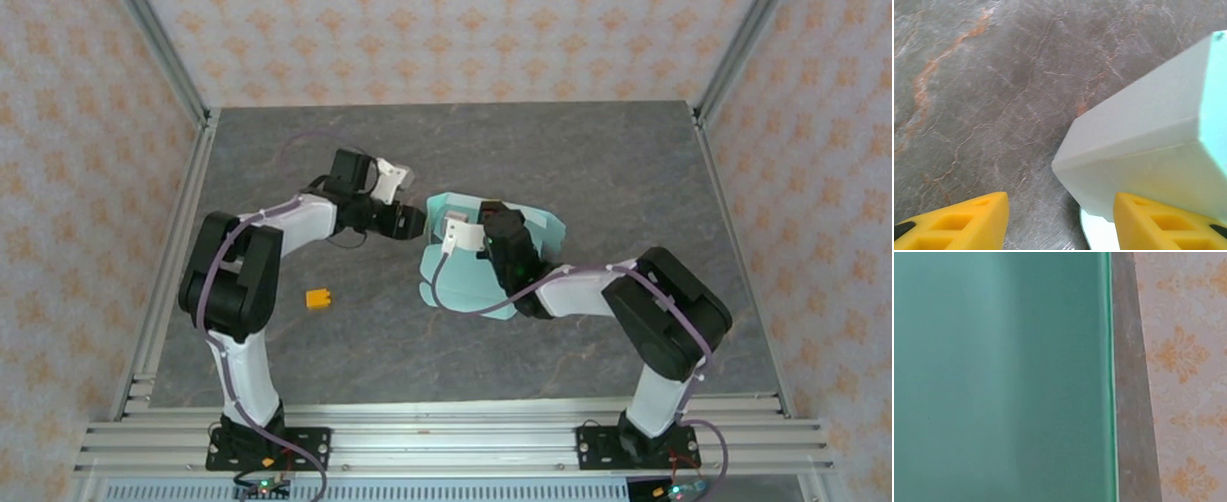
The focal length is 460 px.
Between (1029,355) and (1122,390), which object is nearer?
(1029,355)

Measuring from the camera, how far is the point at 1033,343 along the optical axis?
0.106 metres

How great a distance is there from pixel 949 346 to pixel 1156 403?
394mm

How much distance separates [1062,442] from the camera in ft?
0.341

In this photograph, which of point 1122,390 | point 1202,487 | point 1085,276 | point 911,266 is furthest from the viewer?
point 1202,487

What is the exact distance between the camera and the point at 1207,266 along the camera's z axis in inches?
16.67

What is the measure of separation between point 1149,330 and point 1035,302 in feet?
1.231

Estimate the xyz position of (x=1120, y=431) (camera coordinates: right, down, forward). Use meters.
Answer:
(0.053, 0.048, 0.404)

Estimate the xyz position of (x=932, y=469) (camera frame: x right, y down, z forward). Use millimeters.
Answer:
(-32, 23, 121)

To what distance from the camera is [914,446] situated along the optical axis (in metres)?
0.122

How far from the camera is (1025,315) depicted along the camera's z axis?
0.106 meters

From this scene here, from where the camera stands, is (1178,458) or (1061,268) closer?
(1061,268)

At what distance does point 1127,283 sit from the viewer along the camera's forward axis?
42.7 cm

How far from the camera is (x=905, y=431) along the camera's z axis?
0.403 ft

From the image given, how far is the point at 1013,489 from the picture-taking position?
0.110m

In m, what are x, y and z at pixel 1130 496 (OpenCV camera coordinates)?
(0.066, 0.111, 0.426)

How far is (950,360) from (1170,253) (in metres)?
0.364

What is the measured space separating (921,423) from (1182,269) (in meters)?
0.367

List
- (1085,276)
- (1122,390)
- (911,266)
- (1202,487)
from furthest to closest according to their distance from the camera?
(1202,487) → (1122,390) → (911,266) → (1085,276)

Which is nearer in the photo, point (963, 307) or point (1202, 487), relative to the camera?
point (963, 307)

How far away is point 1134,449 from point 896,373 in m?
0.339

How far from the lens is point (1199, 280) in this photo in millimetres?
430

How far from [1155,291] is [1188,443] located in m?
0.166
